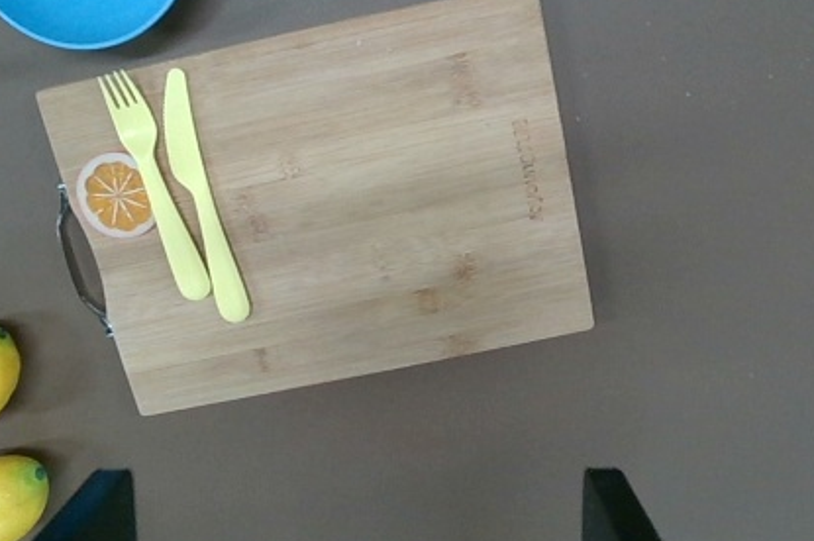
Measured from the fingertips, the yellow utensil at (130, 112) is 0.383 m away.
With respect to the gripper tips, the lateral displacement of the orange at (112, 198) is 0.186 m left.
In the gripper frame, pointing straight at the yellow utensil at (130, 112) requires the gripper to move up.
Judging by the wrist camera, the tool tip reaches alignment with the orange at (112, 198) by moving up.
